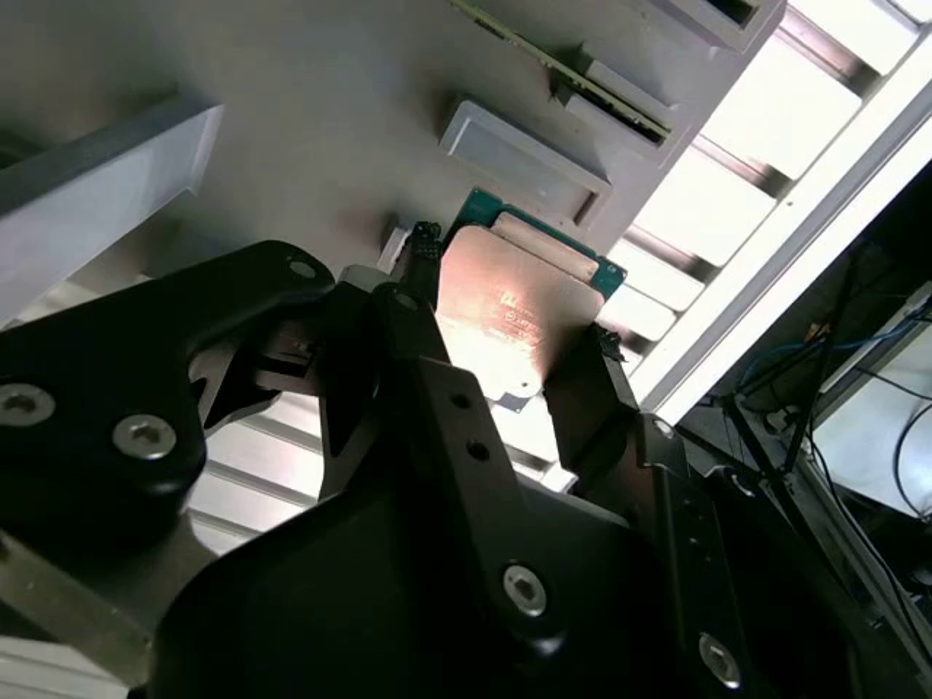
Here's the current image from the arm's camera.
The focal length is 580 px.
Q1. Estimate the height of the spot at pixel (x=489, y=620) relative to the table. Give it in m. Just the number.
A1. 0.170

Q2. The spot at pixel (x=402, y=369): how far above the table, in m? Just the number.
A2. 0.130

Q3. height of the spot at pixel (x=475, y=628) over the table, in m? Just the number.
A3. 0.170

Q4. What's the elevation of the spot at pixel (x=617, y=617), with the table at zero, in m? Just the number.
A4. 0.162

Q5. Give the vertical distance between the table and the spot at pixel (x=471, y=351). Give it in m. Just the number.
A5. 0.080

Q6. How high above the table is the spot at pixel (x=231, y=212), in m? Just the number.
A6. 0.000

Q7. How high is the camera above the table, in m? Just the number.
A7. 0.201

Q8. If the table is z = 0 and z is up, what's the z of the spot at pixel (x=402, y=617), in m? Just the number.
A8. 0.167

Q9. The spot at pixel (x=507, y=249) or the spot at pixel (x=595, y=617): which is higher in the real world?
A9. spot at pixel (x=595, y=617)

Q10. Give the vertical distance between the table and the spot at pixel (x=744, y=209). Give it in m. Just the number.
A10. 0.000

